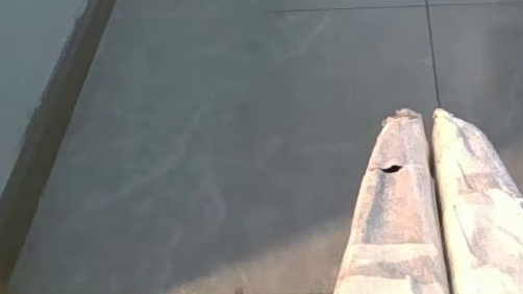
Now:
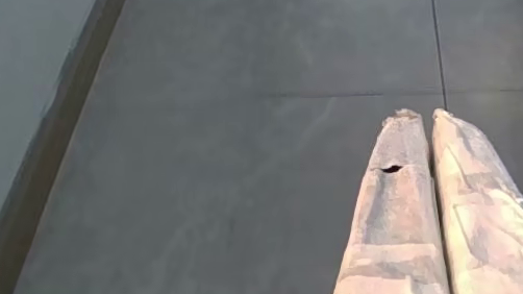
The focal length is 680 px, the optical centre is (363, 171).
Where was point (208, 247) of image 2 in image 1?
[223, 126]
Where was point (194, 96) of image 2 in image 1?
[206, 12]
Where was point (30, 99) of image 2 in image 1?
[66, 4]
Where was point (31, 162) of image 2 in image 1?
[68, 57]
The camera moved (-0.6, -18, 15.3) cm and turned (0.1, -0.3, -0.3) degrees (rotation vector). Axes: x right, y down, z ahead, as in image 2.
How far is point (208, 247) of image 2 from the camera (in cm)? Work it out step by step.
Same point in image 1: (223, 126)
Lens distortion: small
Corrected for the turn = (223, 126) rotated by (-0.1, 0.3, 0.3) degrees = (227, 127)
Disparity in y = 127 - 247 = -120 px
Pixels from centre = 127 - 171 = -44 px
Depth = (focal length * move down - pixels from centre * move ahead) / disparity = (680 * (-18) - (-44) * 15.3) / (-120) = (-12240 - (-673.2)) / (-120) = -11566.8 / (-120) = 96.4 cm
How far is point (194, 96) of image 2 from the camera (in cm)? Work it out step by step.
Same point in image 1: (206, 12)
Lens distortion: small
Corrected for the turn = (206, 12) rotated by (-0.1, 0.3, 0.3) degrees = (211, 13)
Disparity in y = 13 - 96 = -83 px
Pixels from centre = 13 - 171 = -158 px
Depth = (focal length * move down - pixels from centre * move ahead) / disparity = (680 * (-18) - (-158) * 15.3) / (-83) = (-12240 - (-2417.4)) / (-83) = -9822.6 / (-83) = 118.3 cm
